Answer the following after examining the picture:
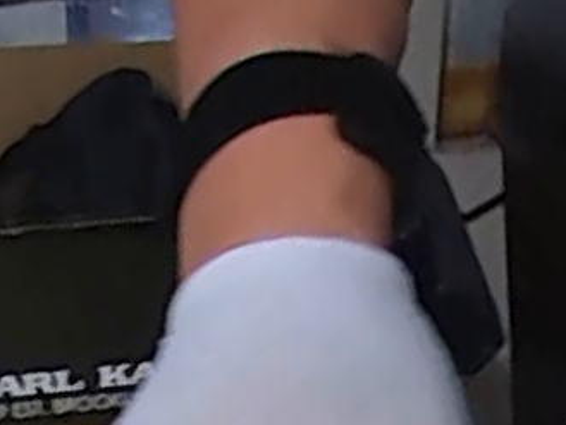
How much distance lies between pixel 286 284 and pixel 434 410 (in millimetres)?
43

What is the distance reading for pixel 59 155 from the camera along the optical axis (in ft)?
2.78

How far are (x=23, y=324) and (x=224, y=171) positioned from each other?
0.31 meters

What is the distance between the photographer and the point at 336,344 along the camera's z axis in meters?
0.26

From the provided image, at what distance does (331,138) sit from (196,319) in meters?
0.06

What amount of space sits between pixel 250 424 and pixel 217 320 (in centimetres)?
4.2

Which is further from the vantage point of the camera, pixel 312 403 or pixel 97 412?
pixel 97 412

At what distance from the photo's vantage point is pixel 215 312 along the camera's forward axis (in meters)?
0.28

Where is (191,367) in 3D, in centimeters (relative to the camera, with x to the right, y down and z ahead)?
(-2.1, 3.5, 26.9)

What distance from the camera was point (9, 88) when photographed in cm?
87.7

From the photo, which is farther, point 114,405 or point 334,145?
point 114,405

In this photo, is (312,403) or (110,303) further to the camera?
(110,303)

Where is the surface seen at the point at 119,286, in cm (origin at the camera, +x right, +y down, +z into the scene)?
(-8.1, 3.7, 59.4)

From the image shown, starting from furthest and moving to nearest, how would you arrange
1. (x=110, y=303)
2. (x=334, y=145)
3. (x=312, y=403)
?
(x=110, y=303) → (x=334, y=145) → (x=312, y=403)

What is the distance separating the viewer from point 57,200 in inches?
32.08

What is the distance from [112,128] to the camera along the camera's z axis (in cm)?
84.6

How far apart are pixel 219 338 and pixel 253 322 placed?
1.1 centimetres

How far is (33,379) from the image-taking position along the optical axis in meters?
0.60

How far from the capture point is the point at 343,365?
251mm

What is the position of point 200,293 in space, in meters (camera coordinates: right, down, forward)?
(-0.020, 0.019, 0.286)

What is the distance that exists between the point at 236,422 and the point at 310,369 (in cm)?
2.0

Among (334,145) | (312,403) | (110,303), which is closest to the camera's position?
(312,403)

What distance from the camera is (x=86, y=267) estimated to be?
0.59m
